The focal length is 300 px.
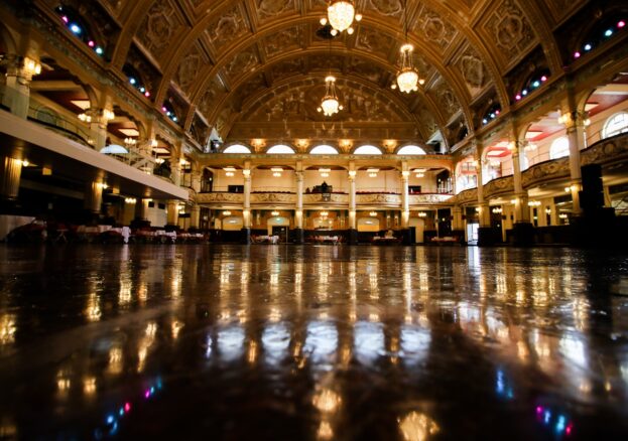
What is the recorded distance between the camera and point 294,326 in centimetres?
56

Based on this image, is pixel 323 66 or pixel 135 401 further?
pixel 323 66

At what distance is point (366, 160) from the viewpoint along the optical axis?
2430 centimetres

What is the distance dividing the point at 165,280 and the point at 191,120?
2148 centimetres

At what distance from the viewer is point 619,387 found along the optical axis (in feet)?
1.02

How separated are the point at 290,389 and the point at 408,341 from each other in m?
0.24

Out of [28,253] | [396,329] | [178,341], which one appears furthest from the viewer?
[28,253]

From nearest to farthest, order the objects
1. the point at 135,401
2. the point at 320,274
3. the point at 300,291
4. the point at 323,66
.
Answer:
the point at 135,401
the point at 300,291
the point at 320,274
the point at 323,66

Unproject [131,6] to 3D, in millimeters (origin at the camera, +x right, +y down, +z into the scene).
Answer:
(-7933, -9314, 13117)

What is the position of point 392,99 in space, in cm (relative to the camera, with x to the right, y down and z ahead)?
(667, -1031, 2559)

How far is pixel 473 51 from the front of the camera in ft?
57.2

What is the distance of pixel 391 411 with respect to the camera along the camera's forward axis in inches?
9.9

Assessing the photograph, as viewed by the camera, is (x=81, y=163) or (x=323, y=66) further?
(x=323, y=66)

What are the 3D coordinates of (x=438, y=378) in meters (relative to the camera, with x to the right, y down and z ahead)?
(0.14, 0.17, 0.33)

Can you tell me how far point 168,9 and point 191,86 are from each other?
4881 millimetres

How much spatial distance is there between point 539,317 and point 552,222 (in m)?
23.0

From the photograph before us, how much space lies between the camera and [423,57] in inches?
805

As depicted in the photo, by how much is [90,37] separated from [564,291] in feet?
56.4

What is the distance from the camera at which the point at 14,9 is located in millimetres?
9273

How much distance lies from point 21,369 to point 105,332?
164mm

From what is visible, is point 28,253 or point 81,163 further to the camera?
point 81,163

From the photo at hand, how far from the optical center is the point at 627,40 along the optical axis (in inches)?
418

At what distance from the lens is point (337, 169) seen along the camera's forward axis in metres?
26.6
